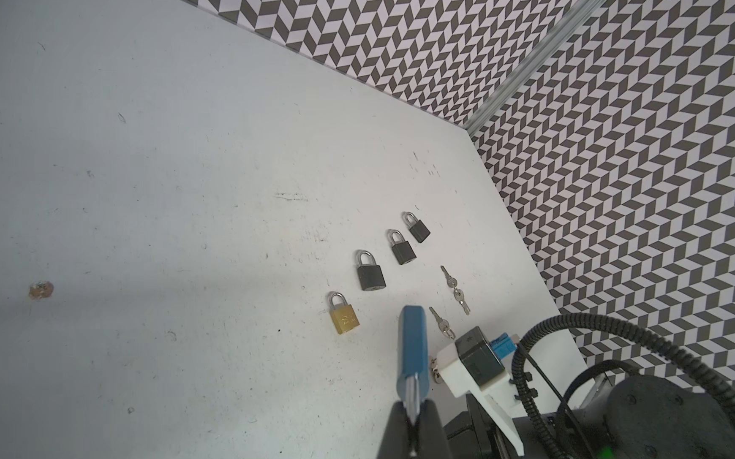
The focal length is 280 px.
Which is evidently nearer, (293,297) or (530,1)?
(293,297)

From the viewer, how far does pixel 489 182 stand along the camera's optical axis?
74.4cm

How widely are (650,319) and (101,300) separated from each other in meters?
0.866

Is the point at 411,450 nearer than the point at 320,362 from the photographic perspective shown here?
Yes

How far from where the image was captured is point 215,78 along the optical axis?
15.78 inches

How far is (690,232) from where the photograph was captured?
489mm

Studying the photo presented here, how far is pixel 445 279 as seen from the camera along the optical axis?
0.441m

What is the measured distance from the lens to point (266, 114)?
417 mm

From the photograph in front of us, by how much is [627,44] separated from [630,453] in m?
0.784

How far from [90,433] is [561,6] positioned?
96.3 cm

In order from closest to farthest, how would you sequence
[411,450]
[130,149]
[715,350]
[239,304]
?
[411,450]
[239,304]
[130,149]
[715,350]

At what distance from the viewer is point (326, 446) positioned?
23.9 cm

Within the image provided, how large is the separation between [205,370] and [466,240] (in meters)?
0.451

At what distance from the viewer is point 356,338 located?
12.16 inches

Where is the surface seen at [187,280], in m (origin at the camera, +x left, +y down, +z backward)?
(0.149, 0.042, -0.259)

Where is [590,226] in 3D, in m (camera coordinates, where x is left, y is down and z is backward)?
(-0.541, -0.008, -0.626)

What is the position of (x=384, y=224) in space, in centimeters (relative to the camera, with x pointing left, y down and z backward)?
(-3.0, -0.5, -43.1)

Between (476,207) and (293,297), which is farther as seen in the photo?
(476,207)

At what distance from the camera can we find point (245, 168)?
1.157ft

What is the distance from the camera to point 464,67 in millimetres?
700

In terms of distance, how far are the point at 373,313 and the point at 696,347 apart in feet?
2.215

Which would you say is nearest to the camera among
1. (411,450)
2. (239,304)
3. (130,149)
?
(411,450)

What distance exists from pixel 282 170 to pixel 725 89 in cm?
79.0
